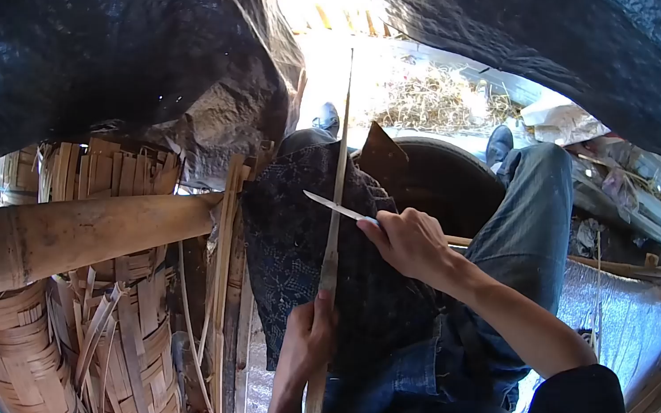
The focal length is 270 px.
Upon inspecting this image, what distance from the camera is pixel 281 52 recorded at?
57.0 centimetres

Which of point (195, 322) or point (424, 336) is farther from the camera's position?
point (195, 322)

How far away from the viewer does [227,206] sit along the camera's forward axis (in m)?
0.492

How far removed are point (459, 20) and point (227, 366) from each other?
0.881 metres

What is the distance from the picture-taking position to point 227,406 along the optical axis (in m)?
0.525

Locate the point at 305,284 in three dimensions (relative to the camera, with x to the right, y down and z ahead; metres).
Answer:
(-0.034, 0.104, 0.352)

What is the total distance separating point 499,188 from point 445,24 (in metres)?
0.408

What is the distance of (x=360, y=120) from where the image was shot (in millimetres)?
974

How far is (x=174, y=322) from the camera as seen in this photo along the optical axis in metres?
0.591

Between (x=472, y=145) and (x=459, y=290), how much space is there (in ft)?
2.627

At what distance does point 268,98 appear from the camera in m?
0.544

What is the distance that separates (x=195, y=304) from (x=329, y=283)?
1.430 feet

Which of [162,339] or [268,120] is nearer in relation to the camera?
[162,339]

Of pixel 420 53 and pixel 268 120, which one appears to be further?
pixel 420 53

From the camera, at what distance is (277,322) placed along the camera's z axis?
36.9 cm

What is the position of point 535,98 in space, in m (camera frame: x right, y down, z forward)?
(0.861, -0.462, 0.842)

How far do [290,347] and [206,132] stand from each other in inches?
24.56

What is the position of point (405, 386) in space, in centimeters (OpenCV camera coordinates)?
(8.7, 20.4, 25.3)

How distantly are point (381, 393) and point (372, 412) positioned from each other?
36mm

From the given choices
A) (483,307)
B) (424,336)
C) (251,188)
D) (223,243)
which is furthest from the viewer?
(223,243)

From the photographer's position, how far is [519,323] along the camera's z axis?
0.802 ft

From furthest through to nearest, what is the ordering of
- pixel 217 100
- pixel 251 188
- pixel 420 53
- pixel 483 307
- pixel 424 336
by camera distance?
pixel 420 53 → pixel 217 100 → pixel 251 188 → pixel 424 336 → pixel 483 307

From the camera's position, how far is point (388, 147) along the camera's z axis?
0.597 meters
